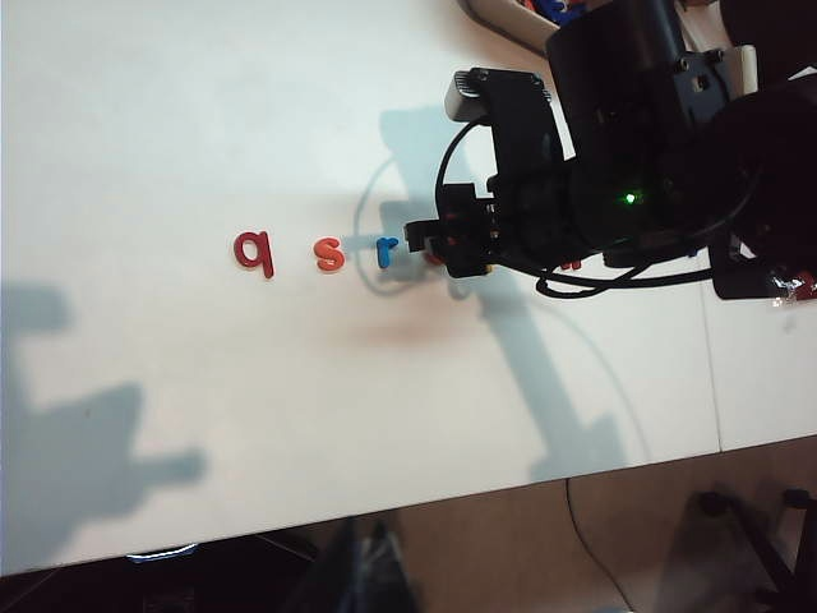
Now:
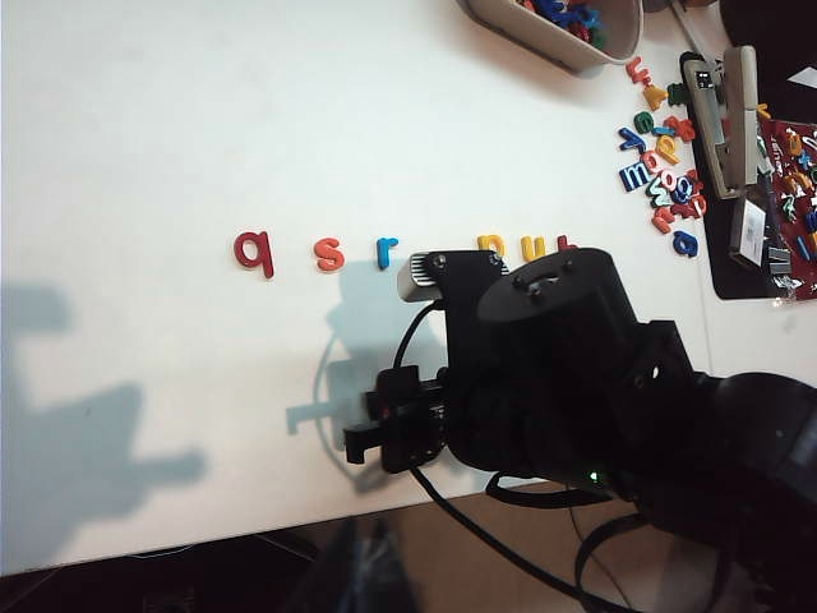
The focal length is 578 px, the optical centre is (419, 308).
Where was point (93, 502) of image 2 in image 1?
[93, 502]
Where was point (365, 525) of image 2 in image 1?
[365, 526]
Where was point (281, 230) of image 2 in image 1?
[280, 230]
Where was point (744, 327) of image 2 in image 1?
[745, 327]
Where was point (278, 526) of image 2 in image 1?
[280, 526]
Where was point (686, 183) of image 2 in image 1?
hidden
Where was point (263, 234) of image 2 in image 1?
[263, 234]
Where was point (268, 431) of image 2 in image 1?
[269, 430]
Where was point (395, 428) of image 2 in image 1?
moved
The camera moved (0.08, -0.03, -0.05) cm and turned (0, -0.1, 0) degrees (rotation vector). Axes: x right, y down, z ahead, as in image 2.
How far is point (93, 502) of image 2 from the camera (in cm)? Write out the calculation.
Match in image 1: (93, 502)
Lens distortion: small
Corrected for the turn = (93, 502) rotated by (0, 0.1, 0) degrees = (94, 502)
Disparity in x = 94 - 93 = 1 px, too small to triangulate
Depth ~ 33.5 cm
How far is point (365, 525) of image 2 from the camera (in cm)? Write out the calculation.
Match in image 1: (365, 526)
Lens distortion: small
Corrected for the turn = (365, 526) rotated by (0, 0.1, 0) degrees = (366, 526)
Disparity in x = 366 - 365 = 1 px, too small to triangulate
Depth ~ 118.3 cm
